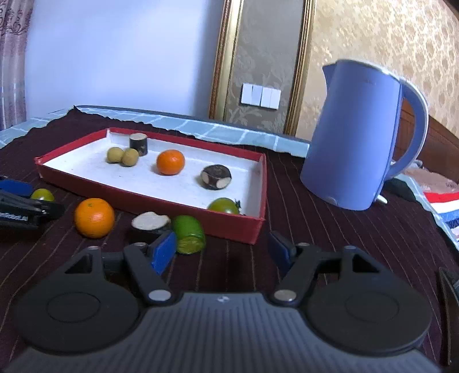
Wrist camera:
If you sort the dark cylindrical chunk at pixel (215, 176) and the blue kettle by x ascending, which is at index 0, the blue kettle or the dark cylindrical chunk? the dark cylindrical chunk
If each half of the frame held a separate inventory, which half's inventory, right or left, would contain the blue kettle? right
